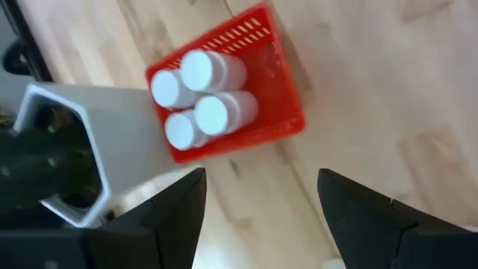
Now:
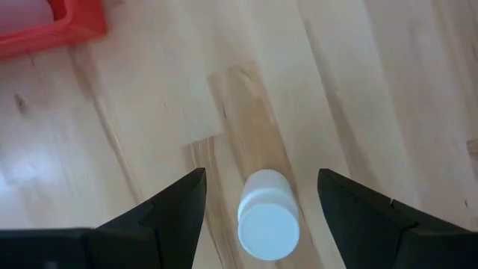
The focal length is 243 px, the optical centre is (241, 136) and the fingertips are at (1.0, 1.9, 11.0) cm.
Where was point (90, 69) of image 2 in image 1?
[289, 145]
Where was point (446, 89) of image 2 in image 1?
out of view
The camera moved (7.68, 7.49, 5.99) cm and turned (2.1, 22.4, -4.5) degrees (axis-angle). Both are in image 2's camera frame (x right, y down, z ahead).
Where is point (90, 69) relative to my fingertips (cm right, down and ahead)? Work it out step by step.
In image 1: (289, 145)
Lens distortion: small
With the camera's turn undone = (289, 145) rotated by (-2.1, -22.4, 4.5) degrees = (192, 154)
Disparity in x = 192 - 90 = 102 px
Pixels from centre = 192 - 241 = -49 px
Depth = (focal length * move right - pixels from centre * move ahead) / disparity = (243 * 7.68 - (-49) * 5.99) / 102 = (1866.24 - (-293.51)) / 102 = 2159.75 / 102 = 21.2 cm
Right of the camera: about -13.3 cm
Down from the camera: about -6.0 cm
From the fingertips = (right, down, depth) - fingertips = (-13.3, -6.0, 21.2) - (1.0, 1.9, 11.0) = (-14.3, -7.9, 10.2) cm
Between the fingers? no
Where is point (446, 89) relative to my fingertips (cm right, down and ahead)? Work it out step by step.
In image 1: out of view, so can't triangulate
Depth: about 19.3 cm
Right of the camera: about 16.6 cm
Down from the camera: about -3.8 cm
From the fingertips = (right, down, depth) - fingertips = (16.6, -3.8, 19.3) - (1.0, 1.9, 11.0) = (15.6, -5.7, 8.3) cm
Between the fingers? no
